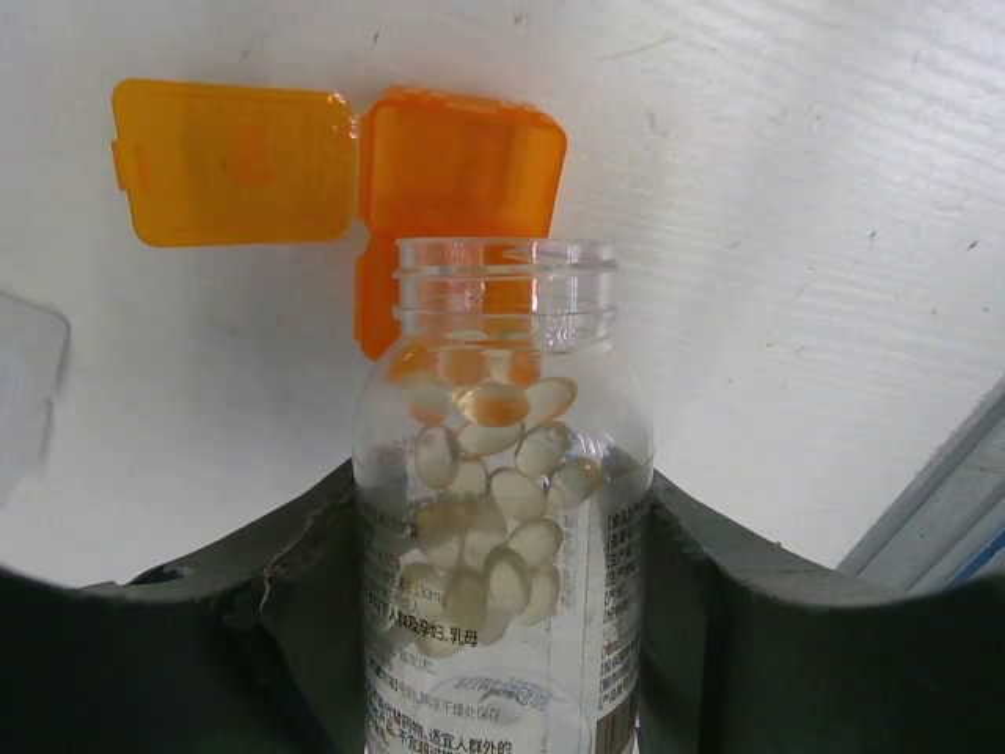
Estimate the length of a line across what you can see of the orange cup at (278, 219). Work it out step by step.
True size ~ 7.7 cm
Endpoints: (132, 216), (548, 226)
Size in the image = sqrt((548 - 132)**2 + (226 - 216)**2) = 416 px
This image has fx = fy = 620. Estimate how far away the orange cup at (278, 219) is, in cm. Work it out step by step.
Distance = focal length * true size / size in the image = 620 * 7.7 / 416 = 11.5 cm
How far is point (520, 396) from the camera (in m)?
0.093
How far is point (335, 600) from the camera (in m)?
0.095
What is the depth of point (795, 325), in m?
0.172
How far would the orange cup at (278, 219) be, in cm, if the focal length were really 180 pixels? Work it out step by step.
Distance = focal length * true size / size in the image = 180 * 7.7 / 416 = 3.3 cm
